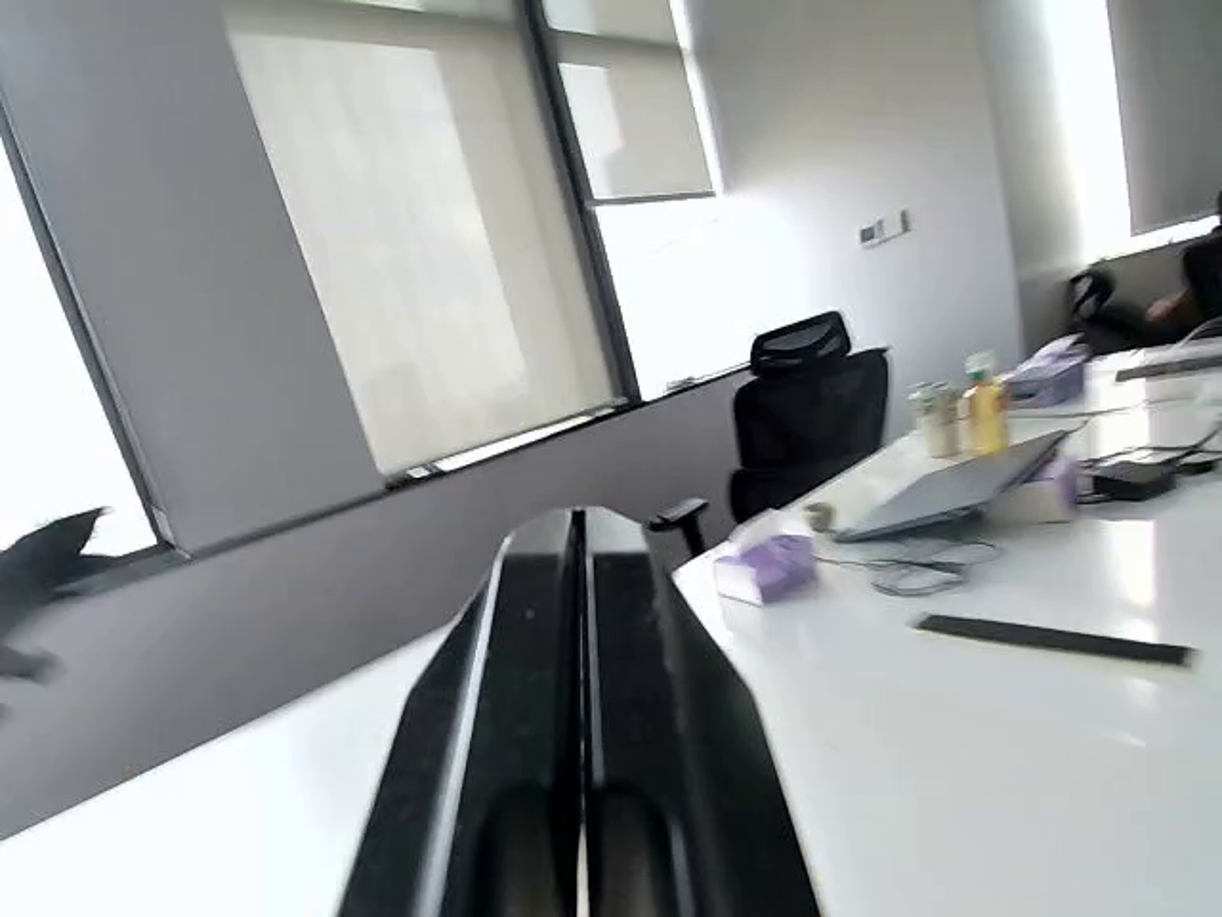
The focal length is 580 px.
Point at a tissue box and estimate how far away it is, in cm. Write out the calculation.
Location: (766, 572)
Edges: (718, 591), (812, 552)
Apparent size = √((812 - 718)² + (591 - 552)²) = 102 px
Real size ≈ 14.2 cm
Distance from the camera = focal length · real size / apparent size = 580 · 14.2 / 102 = 80.7 cm
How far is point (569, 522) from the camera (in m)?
0.086
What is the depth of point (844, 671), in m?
0.592
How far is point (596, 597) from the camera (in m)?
0.069
